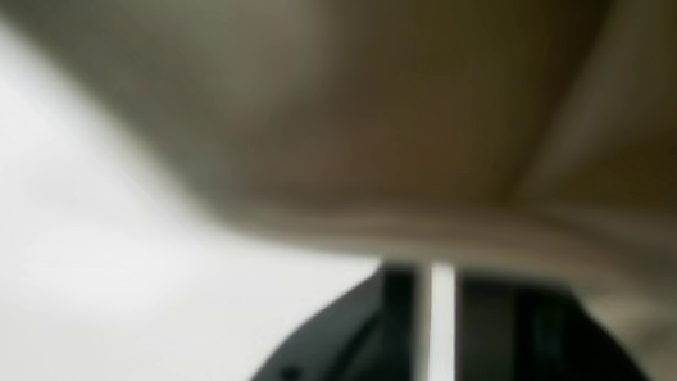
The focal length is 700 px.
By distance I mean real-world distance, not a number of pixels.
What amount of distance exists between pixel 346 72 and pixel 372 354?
62 millimetres

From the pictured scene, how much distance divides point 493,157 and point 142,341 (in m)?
0.09

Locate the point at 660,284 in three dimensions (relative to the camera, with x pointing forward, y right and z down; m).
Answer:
(0.123, 0.061, 0.017)

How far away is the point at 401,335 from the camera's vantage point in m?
0.09

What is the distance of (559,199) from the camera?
0.13 metres

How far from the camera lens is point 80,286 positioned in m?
0.16

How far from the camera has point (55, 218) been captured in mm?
163

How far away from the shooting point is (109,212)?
0.525 feet

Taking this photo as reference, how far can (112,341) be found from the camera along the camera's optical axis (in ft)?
0.52

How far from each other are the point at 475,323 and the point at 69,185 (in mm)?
106

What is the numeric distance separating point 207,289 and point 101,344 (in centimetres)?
2.7

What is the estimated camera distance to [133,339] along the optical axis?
0.512ft

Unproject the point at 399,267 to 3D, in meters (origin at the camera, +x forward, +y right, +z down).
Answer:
(0.099, 0.009, 0.011)

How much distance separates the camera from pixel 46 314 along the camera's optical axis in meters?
0.16

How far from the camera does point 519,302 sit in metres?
0.09

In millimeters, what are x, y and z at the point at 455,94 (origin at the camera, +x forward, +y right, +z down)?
(129, 22, -17)

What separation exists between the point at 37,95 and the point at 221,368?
70 millimetres

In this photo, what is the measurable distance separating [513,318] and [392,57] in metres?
0.06
